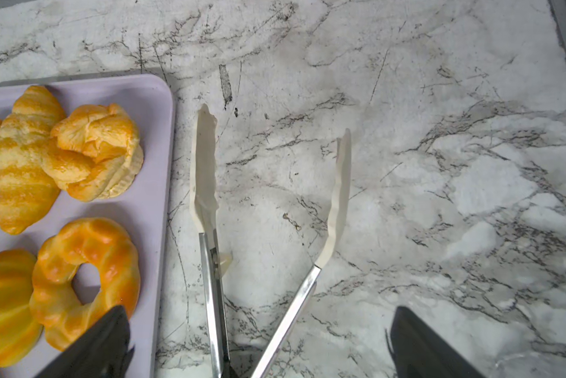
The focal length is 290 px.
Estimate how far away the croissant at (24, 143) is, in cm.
27.4
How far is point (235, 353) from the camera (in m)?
0.239
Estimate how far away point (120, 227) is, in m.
0.264
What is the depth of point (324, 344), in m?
0.227
